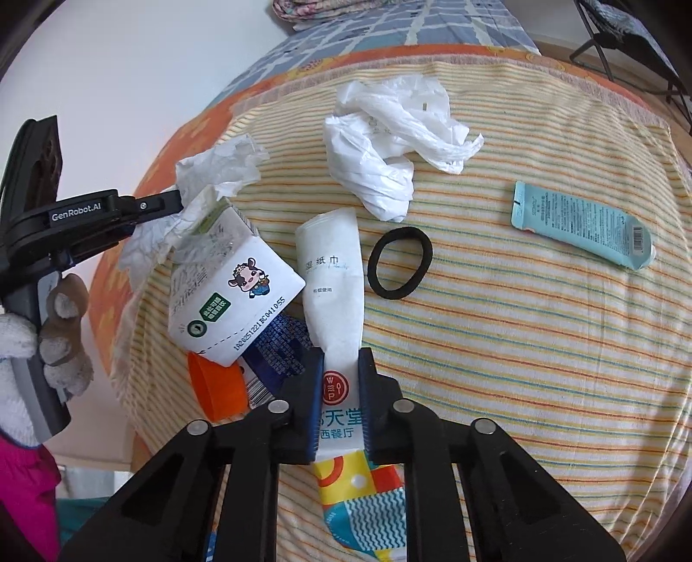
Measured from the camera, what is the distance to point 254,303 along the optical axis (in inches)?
4.65

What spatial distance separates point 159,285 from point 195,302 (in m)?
0.19

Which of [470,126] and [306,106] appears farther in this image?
[306,106]

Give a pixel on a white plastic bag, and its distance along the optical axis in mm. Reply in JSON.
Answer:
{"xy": [389, 133], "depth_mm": 120}

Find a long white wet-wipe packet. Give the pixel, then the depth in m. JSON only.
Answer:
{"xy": [331, 268], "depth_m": 0.133}

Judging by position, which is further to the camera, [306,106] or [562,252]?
[306,106]

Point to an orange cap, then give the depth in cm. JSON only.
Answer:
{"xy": [216, 385], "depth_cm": 12.4}

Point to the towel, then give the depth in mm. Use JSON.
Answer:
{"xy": [518, 346], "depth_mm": 106}

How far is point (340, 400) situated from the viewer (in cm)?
10.6

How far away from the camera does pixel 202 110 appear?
2.297 feet

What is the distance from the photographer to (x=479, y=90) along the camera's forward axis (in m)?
0.17

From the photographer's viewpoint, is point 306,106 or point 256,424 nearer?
point 256,424

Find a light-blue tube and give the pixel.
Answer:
(583, 225)

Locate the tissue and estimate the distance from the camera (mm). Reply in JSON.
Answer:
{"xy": [216, 173], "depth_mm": 143}

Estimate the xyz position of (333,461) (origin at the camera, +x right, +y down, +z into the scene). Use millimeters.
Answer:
(-3, 81, 104)

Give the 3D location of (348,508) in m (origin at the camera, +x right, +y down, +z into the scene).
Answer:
(0.003, 0.104, 0.093)

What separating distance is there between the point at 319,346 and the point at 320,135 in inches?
7.78

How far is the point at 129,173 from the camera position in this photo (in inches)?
22.19

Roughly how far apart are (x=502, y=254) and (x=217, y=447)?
152mm

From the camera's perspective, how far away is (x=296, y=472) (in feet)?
0.41

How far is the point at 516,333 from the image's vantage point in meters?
0.11

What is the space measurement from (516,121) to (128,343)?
0.46m

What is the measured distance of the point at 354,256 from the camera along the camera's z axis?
0.445 ft
